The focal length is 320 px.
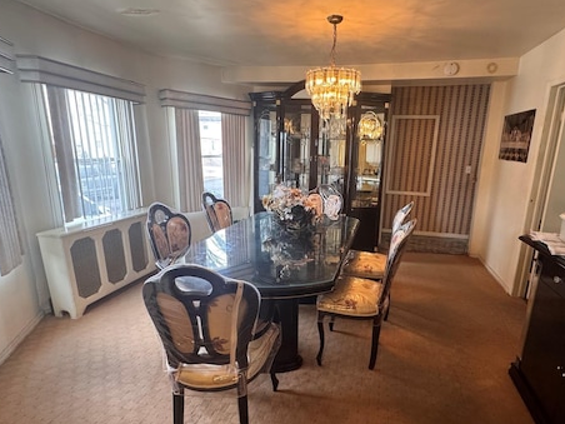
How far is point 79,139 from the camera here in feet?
10.5

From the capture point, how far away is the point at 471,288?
3255 mm

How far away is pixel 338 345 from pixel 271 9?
2605mm

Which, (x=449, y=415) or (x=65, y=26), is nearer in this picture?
(x=449, y=415)

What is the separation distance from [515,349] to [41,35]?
4442mm

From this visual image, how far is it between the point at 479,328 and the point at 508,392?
750mm

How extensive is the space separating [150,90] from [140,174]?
0.98 metres

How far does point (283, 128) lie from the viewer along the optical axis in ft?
15.0

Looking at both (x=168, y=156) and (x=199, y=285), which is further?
(x=168, y=156)

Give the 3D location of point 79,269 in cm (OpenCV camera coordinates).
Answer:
(-168, 50, 291)

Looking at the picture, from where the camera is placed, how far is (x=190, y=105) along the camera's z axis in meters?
4.18

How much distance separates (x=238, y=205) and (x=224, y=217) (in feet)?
6.06

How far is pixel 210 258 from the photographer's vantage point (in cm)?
206

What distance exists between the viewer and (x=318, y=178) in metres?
4.49

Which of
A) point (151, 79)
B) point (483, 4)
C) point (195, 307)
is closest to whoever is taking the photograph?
point (195, 307)

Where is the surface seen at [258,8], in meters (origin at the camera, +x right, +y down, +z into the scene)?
(-0.16, -1.53, 2.53)

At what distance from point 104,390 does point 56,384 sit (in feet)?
1.05

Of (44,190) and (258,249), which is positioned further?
(44,190)

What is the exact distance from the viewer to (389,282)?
2.03 metres

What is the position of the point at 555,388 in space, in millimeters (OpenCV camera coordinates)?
(1409, 911, 1446)

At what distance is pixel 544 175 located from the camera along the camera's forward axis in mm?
2728

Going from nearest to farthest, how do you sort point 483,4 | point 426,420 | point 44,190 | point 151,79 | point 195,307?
point 195,307 → point 426,420 → point 483,4 → point 44,190 → point 151,79

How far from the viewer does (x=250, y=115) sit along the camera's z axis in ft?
16.2
